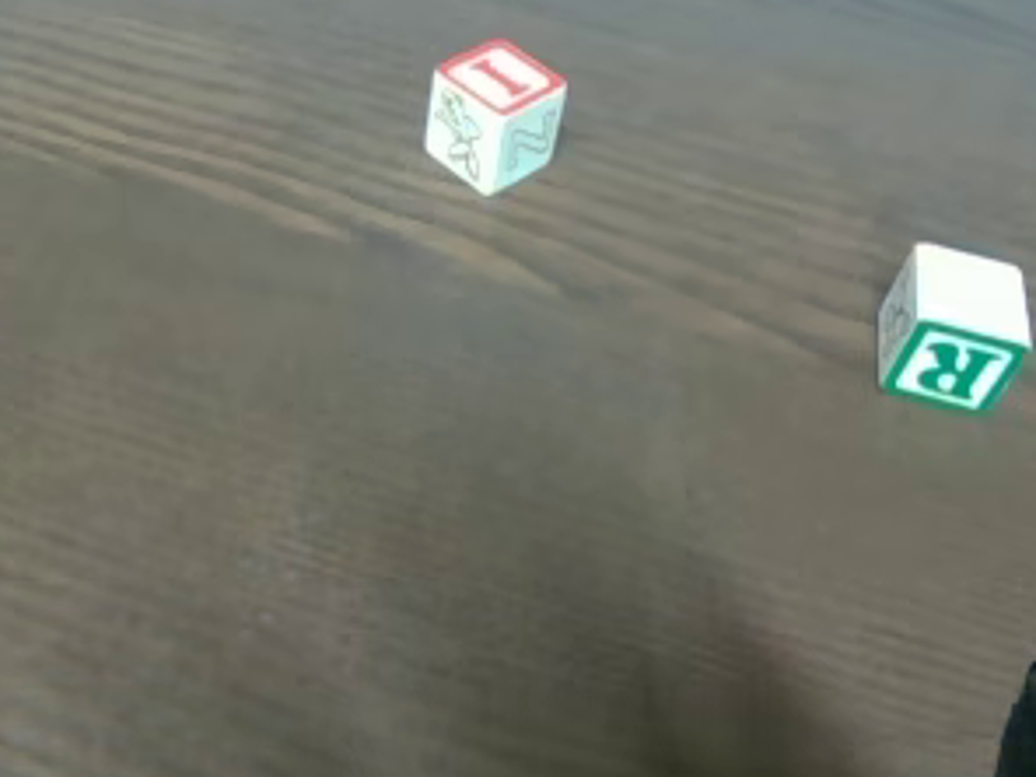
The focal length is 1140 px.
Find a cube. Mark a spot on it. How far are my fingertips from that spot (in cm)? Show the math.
Where the fingertips would meet: at (460, 715), depth: about 9.5 cm
Cube: at (498, 96), depth: about 33.3 cm
Ahead = object depth - fingertip depth = 33.3 - 9.5 = 23.8 cm
Right of the fingertips: about 0.9 cm
Down from the fingertips: about -9.7 cm
Distance = sqrt(ahead^2 + right^2 + down^2) = sqrt(23.8^2 + 0.9^2 + (-9.7)^2) = 25.7 cm
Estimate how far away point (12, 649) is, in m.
0.23
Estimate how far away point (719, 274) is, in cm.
33.6
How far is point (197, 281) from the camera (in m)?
0.31
